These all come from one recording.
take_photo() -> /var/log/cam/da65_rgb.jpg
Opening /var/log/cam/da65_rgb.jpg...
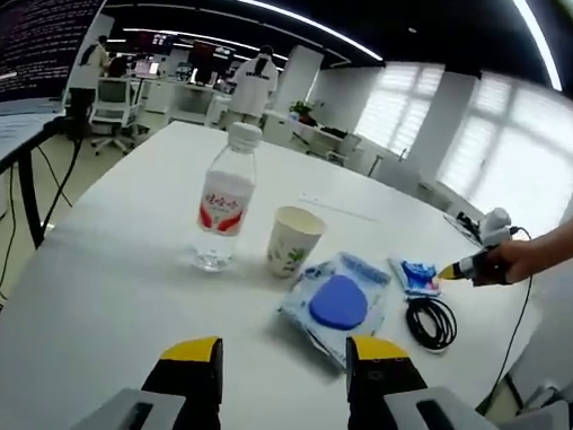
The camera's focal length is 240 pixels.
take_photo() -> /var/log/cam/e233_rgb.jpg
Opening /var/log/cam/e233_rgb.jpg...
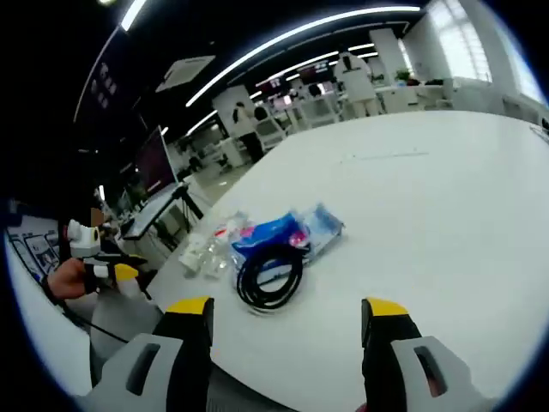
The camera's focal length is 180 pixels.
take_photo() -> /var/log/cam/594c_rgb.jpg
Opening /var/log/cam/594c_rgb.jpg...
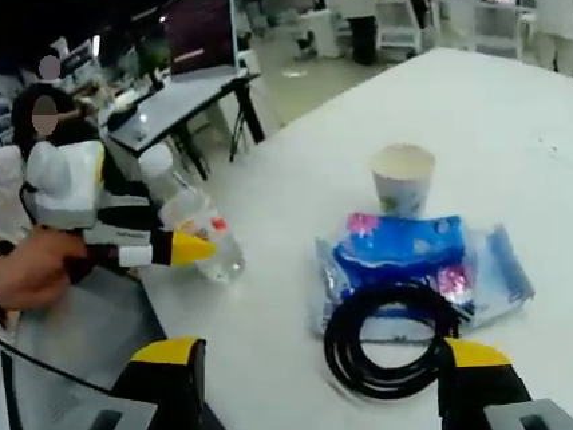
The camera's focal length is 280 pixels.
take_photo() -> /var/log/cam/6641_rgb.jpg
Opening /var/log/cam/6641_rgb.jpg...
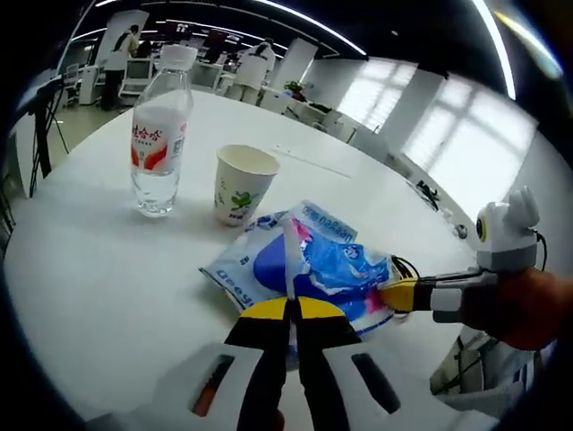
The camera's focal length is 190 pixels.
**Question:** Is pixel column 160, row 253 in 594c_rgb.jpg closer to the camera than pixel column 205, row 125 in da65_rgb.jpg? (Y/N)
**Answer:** Y

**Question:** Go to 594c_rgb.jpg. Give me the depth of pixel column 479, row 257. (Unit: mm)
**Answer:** 242 mm

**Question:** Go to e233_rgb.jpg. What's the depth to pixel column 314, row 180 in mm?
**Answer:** 502 mm

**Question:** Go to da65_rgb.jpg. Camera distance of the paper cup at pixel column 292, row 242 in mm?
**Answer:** 292 mm

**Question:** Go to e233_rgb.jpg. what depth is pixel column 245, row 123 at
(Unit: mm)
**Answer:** 2895 mm

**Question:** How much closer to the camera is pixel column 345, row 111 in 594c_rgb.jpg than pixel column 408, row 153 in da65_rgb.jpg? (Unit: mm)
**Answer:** 2653 mm

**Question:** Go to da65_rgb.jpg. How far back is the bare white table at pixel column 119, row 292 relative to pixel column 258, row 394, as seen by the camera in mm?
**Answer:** 31 mm

